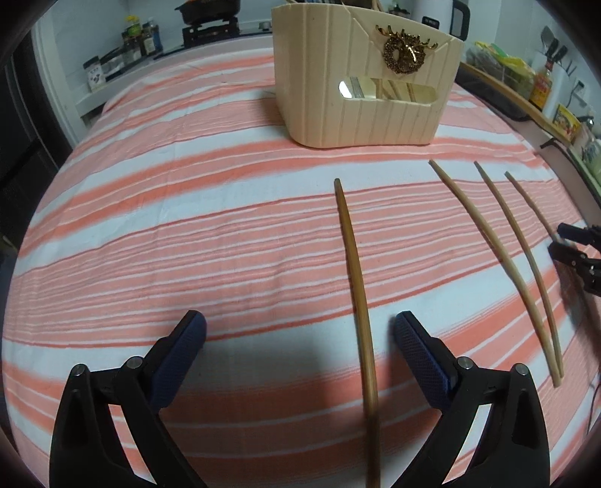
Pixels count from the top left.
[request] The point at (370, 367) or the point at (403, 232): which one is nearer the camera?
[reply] The point at (370, 367).
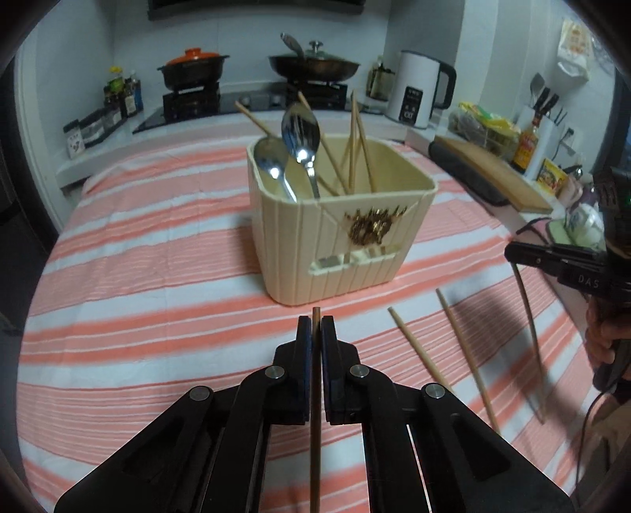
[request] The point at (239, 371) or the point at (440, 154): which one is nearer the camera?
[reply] The point at (239, 371).
